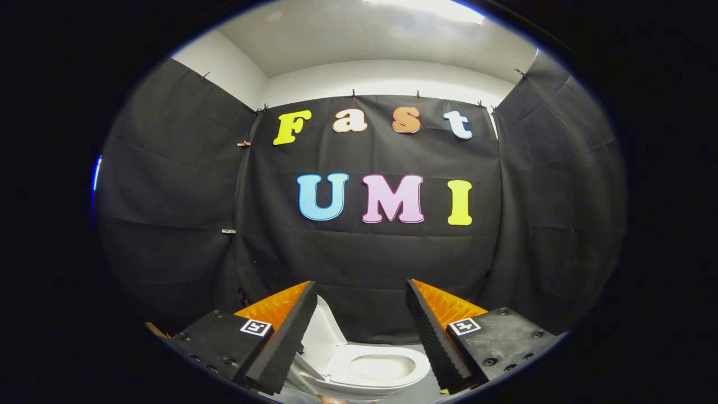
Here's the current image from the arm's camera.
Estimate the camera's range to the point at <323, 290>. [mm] 998 mm
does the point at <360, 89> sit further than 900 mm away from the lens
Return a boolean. true
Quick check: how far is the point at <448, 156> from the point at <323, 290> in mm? 1289 mm
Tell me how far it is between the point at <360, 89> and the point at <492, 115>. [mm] 1295 mm
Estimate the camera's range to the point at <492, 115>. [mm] 1213 mm
